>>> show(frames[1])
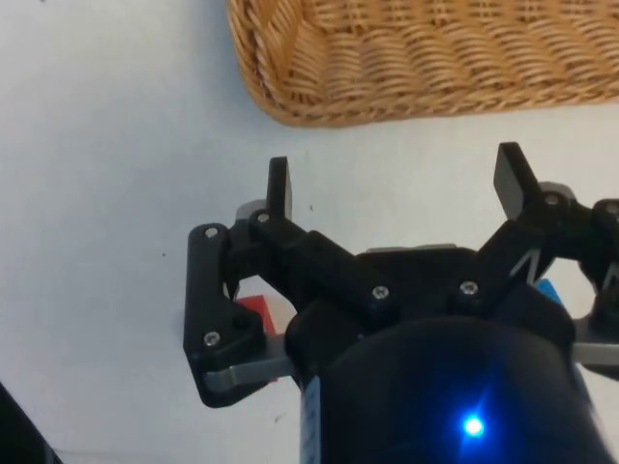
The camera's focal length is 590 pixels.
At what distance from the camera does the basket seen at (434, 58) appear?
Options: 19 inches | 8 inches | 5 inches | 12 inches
12 inches
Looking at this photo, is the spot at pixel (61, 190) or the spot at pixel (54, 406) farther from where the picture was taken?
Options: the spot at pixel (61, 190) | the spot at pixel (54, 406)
the spot at pixel (54, 406)
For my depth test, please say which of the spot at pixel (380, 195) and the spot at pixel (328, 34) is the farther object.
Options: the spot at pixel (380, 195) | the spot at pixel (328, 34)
the spot at pixel (380, 195)
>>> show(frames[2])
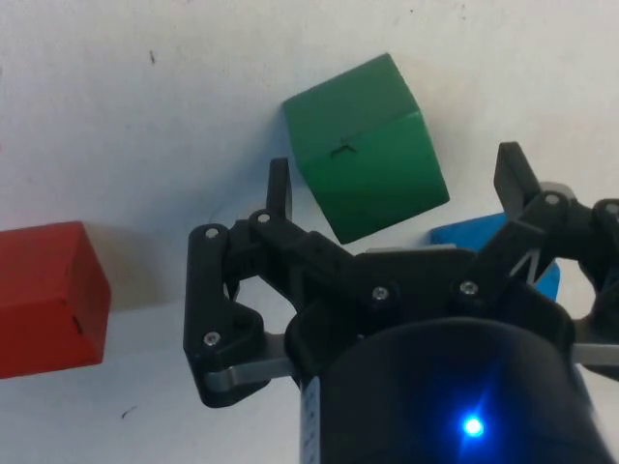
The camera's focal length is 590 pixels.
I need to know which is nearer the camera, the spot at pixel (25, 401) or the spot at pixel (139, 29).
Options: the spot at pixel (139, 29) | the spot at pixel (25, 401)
the spot at pixel (139, 29)
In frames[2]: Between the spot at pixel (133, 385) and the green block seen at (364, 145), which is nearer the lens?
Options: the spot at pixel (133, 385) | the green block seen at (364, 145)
the green block seen at (364, 145)
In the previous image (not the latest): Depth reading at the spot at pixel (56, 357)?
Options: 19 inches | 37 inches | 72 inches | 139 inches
19 inches
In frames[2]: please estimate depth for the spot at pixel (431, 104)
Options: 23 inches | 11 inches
11 inches
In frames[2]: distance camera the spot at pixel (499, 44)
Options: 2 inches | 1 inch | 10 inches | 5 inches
10 inches
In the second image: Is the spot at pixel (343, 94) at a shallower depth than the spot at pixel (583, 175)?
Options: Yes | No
Yes
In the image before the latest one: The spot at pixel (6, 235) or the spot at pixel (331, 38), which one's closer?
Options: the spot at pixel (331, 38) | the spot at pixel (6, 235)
the spot at pixel (331, 38)
